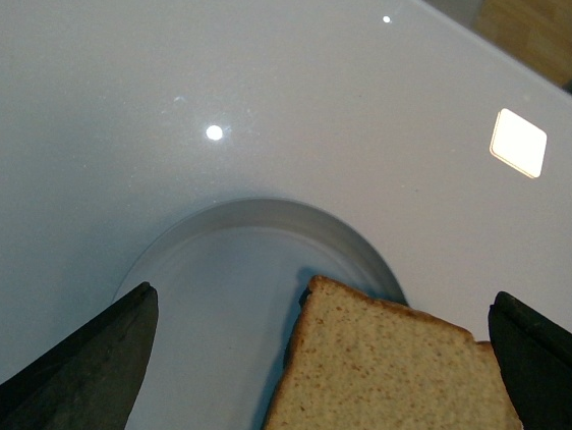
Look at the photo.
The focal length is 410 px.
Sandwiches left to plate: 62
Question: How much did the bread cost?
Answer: Can't tell from the photo

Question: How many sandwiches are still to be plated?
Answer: 62 sandwiches

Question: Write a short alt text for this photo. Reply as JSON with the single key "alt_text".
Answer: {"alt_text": "Brown bread on a round plate on a shiny pale table, with dark gripper fingers at either side"}

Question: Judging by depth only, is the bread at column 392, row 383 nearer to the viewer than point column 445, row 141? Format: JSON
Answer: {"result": true}

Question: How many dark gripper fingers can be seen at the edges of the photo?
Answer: Two

